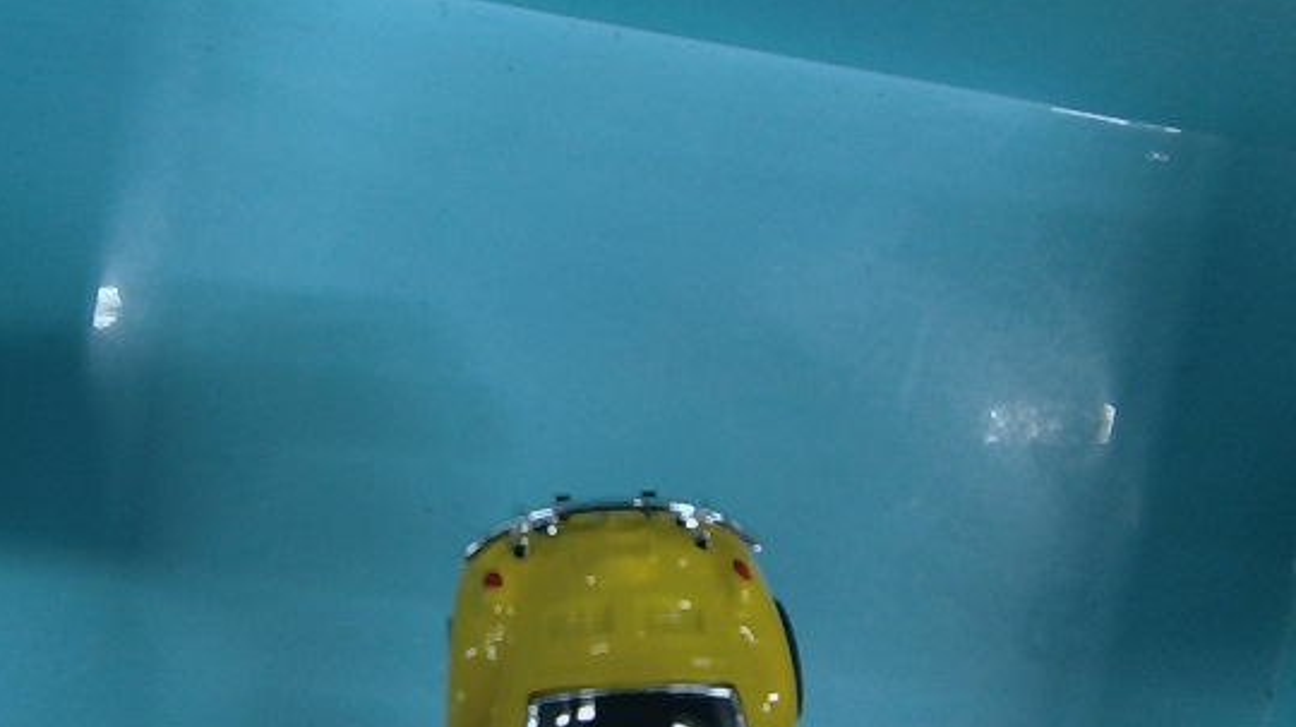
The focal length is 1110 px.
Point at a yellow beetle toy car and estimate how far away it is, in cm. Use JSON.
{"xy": [620, 639], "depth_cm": 12.3}
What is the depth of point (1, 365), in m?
0.235
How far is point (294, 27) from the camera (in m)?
0.229
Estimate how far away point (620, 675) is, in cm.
12.0
